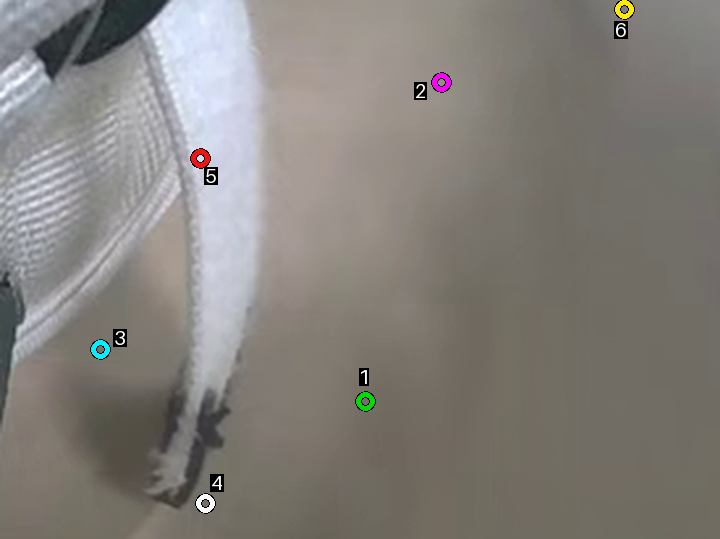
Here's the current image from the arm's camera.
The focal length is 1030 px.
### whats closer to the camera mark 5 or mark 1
mark 5

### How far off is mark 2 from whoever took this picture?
201 mm

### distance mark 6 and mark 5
177 mm

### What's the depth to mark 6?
245 mm

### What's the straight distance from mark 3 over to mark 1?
36 mm

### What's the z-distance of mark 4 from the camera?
124 mm

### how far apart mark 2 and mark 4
105 mm

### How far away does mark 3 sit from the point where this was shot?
130 mm

